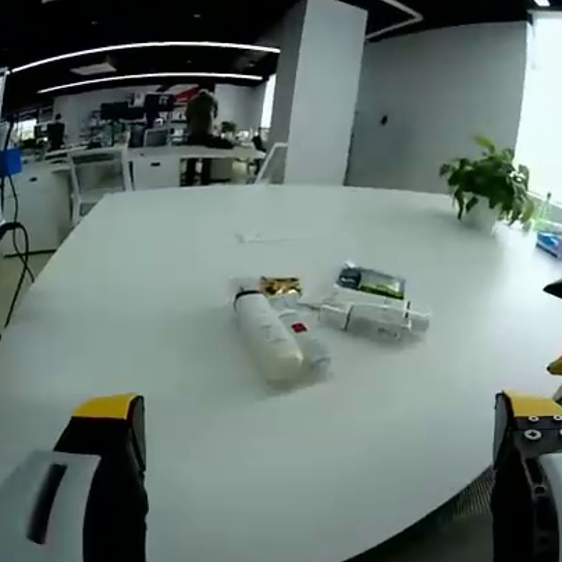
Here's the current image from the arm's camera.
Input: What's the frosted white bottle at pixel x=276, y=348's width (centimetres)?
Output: 4.8 centimeters
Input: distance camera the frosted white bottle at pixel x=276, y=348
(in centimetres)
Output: 29.0 centimeters
